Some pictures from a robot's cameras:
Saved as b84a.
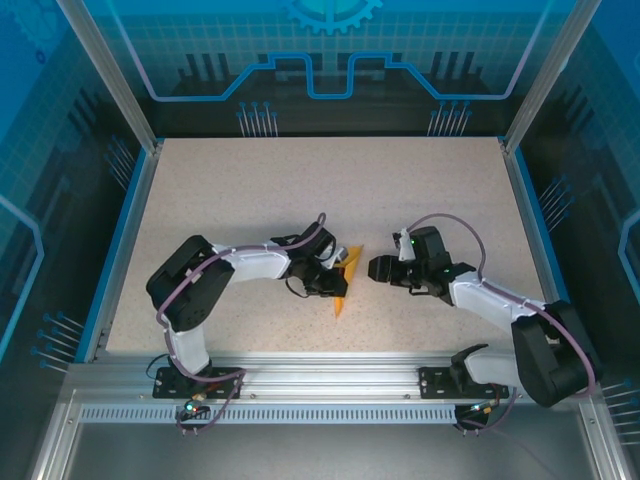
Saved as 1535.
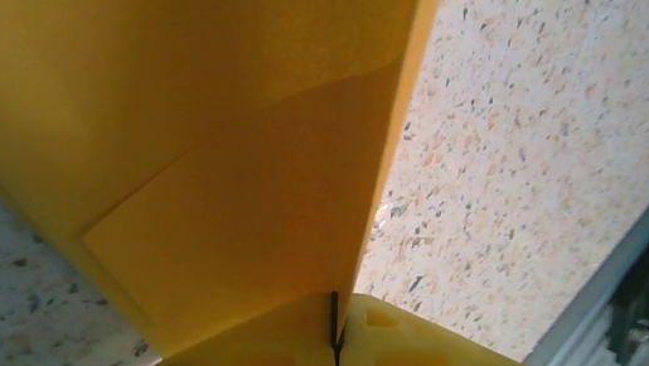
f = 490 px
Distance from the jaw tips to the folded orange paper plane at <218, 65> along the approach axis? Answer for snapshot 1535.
1.0 cm
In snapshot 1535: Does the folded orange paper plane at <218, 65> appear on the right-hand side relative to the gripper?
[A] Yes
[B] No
[B] No
